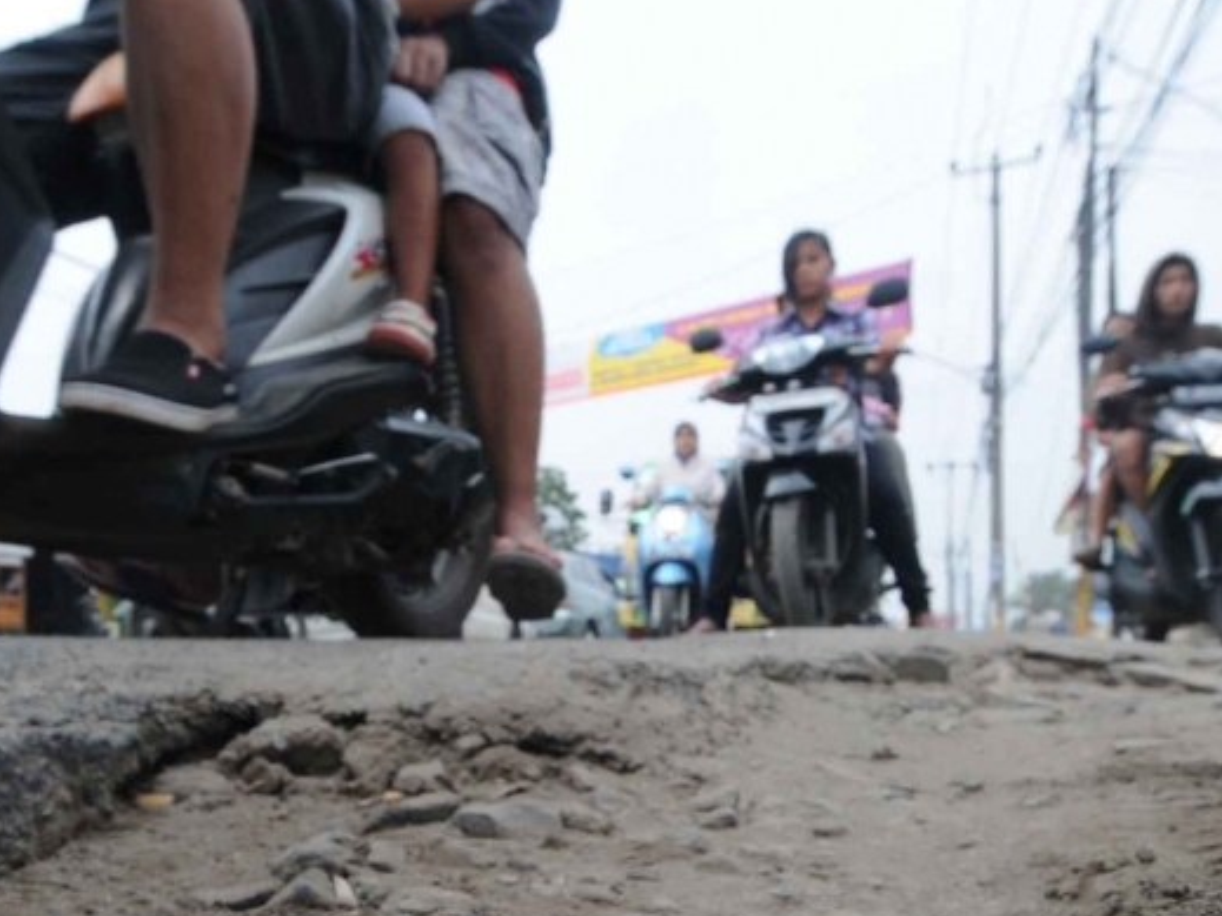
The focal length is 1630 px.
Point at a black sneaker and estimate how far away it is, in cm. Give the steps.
Position in the image: (156, 387)
Edges: (64, 382), (238, 396)
Span in the image = √((238 - 64)² + (396 - 382)²) = 175 px
Physical span ≈ 25.0 cm
Distance = focal length × physical span / span in the image = 1630 × 25.0 / 175 = 232.9 cm
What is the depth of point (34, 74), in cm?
265.1
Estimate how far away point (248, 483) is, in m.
2.571
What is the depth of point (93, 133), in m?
2.660
